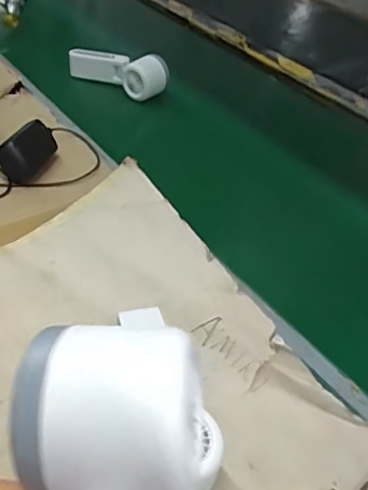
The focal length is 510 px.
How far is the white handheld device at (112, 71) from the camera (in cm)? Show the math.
Edges: (69, 72), (168, 79)
Physical span ≈ 15.8 cm
Apparent span = √((168 − 69)² + (79 − 72)²) = 99 px
Depth = focal length × physical span ÷ apparent span = 510 × 15.8 ÷ 99 = 81.4 cm
